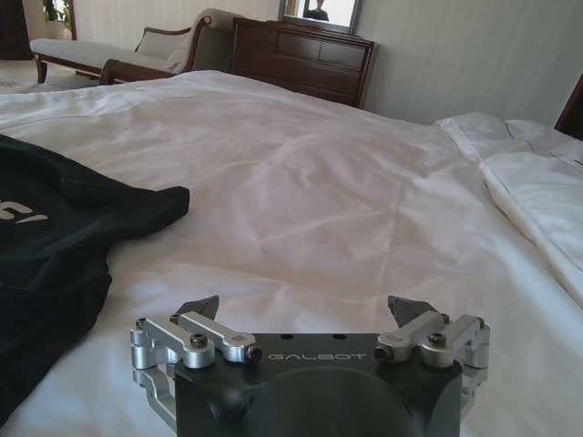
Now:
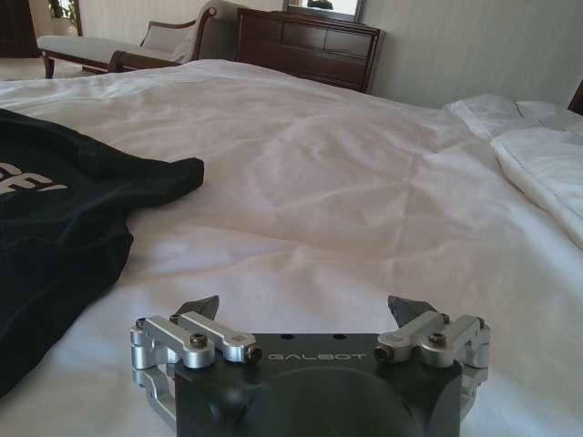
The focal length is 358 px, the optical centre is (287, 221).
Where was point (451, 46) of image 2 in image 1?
[443, 60]
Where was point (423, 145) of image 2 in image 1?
[412, 168]
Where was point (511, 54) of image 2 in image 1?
[502, 69]
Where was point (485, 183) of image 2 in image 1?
[472, 213]
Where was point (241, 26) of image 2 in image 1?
[236, 36]
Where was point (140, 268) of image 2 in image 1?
[118, 310]
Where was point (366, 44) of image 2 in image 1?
[360, 56]
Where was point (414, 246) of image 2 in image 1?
[398, 282]
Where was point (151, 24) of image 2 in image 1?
[146, 30]
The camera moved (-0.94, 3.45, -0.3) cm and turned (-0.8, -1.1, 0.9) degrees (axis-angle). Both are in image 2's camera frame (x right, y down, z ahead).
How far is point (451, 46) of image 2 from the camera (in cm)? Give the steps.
In image 1: (443, 60)
Lens distortion: small
Without the rotation = (443, 60) rotated by (0.8, 1.1, -0.9) degrees = (450, 50)
Disparity in y = 50 - 46 = 4 px, too small to triangulate
Depth by eye ≈ 291.3 cm
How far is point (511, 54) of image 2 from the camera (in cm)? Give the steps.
In image 1: (502, 69)
Lens distortion: small
Without the rotation = (502, 69) rotated by (0.8, 1.1, -0.9) degrees = (510, 58)
Disparity in y = 58 - 54 = 4 px, too small to triangulate
Depth by eye ≈ 280.7 cm
